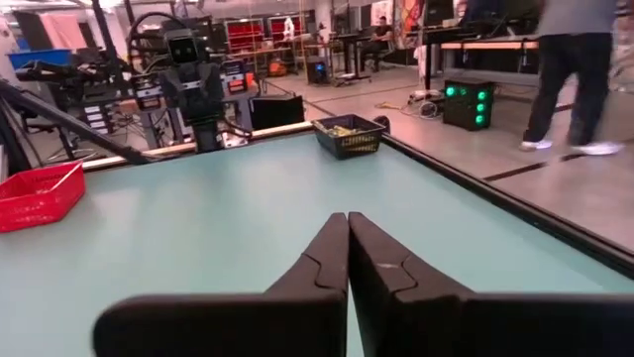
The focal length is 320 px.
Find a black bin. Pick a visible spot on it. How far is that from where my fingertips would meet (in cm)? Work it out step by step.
Where the fingertips would meet: pixel (347, 235), depth ≈ 10.9 cm
Black bin: pixel (358, 144), depth ≈ 63.2 cm
Ahead = object depth - fingertip depth = 63.2 - 10.9 = 52.3 cm
Right of the fingertips ≈ 7.2 cm
Down from the fingertips ≈ -8.9 cm
Distance = sqrt(ahead^2 + right^2 + down^2) = sqrt(52.3^2 + 7.2^2 + (-8.9)^2) = 53.5 cm
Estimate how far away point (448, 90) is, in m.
3.28
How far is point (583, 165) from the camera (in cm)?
224.3
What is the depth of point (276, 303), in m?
0.04
